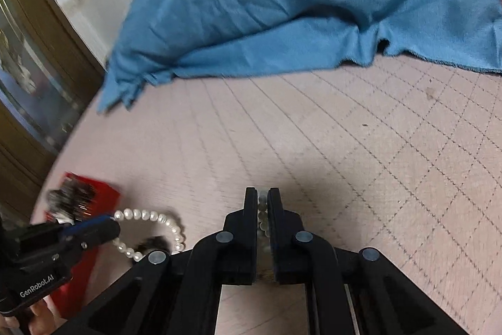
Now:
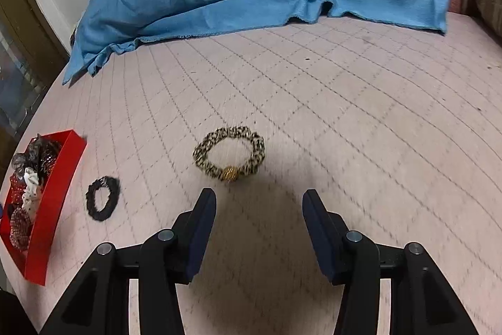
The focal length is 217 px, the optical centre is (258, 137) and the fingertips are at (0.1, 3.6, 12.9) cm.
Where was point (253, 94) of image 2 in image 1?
[301, 174]
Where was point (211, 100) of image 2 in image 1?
[253, 177]
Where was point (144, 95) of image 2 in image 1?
[180, 150]
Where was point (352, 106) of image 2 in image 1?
[413, 199]
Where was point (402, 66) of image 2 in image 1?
[468, 134]
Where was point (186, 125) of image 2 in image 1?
[224, 203]
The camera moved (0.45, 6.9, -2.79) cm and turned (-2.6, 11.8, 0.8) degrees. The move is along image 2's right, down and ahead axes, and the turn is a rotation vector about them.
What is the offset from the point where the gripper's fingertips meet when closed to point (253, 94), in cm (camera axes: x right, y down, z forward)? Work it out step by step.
Match in image 1: (301, 174)
Lens distortion: small
Without the rotation = (301, 174) rotated by (2.6, -11.8, -0.8) degrees = (256, 163)
Disparity in y = 163 - 94 = 69 px
Pixels from centre = 163 - 137 = 26 px
Depth = (focal length × move down - pixels from centre × move ahead) / disparity = (217 × 6.9 - 26 × (-2.79)) / 69 = (1497.3 - (-72.54)) / 69 = 1569.84 / 69 = 22.8 cm
Right of the camera = (x - centre x) × depth / focal length = (253 - 258) × 22.8 / 217 = -0.5 cm
Down from the camera = (y - centre y) × depth / focal length = (94 - 137) × 22.8 / 217 = -4.5 cm
Offset = (right, down, depth) - fingertips = (-0.5, -4.5, 22.8) - (0.1, 3.6, 12.9) = (-0.6, -8.1, 9.9) cm
Between the fingers? no
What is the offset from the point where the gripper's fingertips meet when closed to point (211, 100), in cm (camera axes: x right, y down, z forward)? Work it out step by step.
Match in image 1: (253, 177)
Lens distortion: small
Without the rotation = (253, 177) rotated by (2.6, -11.8, -0.8) degrees = (208, 168)
Disparity in y = 168 - 100 = 68 px
Pixels from centre = 168 - 137 = 31 px
Depth = (focal length × move down - pixels from centre × move ahead) / disparity = (217 × 6.9 - 31 × (-2.79)) / 68 = (1497.3 - (-86.49)) / 68 = 1583.79 / 68 = 23.3 cm
Right of the camera = (x - centre x) × depth / focal length = (211 - 258) × 23.3 / 217 = -5.0 cm
Down from the camera = (y - centre y) × depth / focal length = (100 - 137) × 23.3 / 217 = -4.0 cm
Offset = (right, down, depth) - fingertips = (-5.0, -4.0, 23.3) - (0.1, 3.6, 12.9) = (-5.1, -7.6, 10.4) cm
Between the fingers? no
